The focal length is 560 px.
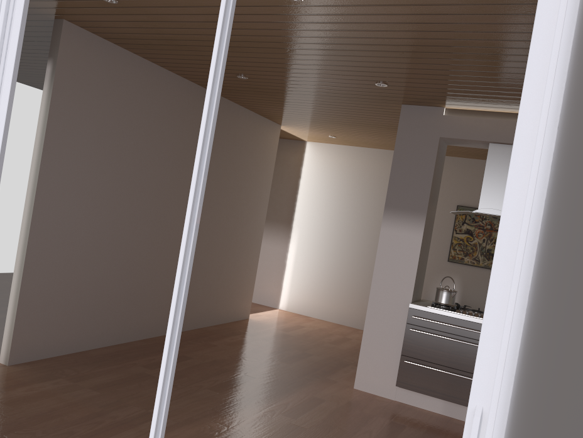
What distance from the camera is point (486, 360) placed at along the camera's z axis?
5.14 ft

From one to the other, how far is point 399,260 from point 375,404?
130 cm

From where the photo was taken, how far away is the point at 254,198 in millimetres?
7334

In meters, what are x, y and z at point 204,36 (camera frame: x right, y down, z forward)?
(-0.64, -1.34, 4.11)

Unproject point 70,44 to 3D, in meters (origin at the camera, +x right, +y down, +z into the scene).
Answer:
(-1.73, -1.36, 4.40)

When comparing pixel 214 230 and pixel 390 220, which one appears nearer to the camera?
pixel 390 220

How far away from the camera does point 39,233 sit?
441cm

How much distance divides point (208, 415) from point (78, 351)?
1640mm

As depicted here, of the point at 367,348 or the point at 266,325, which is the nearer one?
the point at 367,348

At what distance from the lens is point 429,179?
16.6ft

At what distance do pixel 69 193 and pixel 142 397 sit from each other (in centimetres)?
176

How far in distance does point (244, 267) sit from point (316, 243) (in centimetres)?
165

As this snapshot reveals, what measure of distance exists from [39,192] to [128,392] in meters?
1.68

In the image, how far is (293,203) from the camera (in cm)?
889

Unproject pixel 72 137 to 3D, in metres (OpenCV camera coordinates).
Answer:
(-1.77, -0.66, 4.55)

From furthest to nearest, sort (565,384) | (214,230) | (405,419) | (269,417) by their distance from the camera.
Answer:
1. (214,230)
2. (405,419)
3. (269,417)
4. (565,384)

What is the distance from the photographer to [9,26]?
8.10 feet

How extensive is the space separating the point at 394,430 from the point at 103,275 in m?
2.87

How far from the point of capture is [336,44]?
3.78m

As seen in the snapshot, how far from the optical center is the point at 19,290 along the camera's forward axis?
4.32 m

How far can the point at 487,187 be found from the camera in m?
4.90

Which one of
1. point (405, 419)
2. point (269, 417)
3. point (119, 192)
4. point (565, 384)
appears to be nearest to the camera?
point (565, 384)
